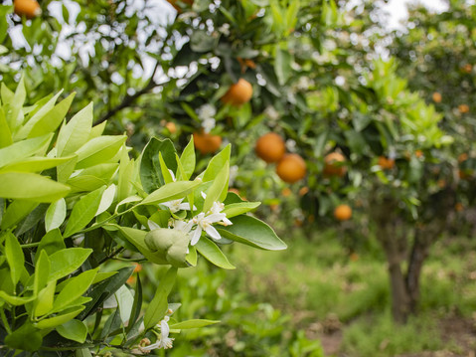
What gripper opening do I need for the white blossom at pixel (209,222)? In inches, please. 1.3 inches
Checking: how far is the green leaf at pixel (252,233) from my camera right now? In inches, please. 29.1 inches
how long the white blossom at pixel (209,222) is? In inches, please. 2.1 inches
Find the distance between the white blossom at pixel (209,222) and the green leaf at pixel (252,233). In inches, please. 2.2 inches
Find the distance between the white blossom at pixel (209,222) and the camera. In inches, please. 27.9 inches
